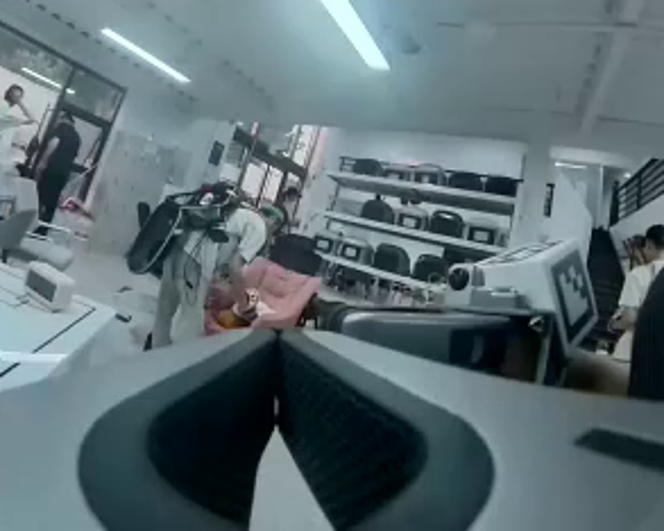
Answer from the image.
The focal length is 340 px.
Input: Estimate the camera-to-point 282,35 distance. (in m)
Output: 2.64 m
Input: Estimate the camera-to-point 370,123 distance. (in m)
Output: 3.92 m
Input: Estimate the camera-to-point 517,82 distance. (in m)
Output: 2.56 m
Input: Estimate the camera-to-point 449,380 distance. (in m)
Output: 0.09 m
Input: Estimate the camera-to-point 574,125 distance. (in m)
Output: 2.86 m
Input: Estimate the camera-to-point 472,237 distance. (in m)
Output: 2.98 m
